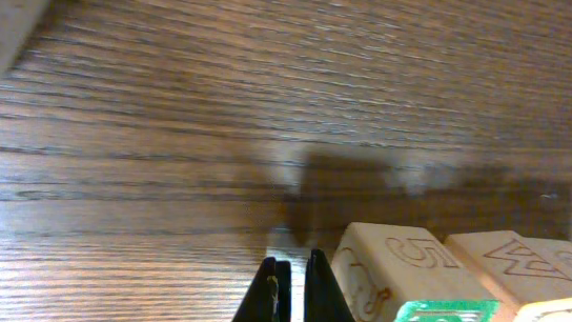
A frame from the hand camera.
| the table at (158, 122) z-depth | 0.076m |
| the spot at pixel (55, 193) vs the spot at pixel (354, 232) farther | the spot at pixel (354, 232) |
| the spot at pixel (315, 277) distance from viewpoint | 0.080m |
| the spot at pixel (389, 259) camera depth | 0.089m |
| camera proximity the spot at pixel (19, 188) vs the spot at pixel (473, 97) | the spot at pixel (19, 188) |
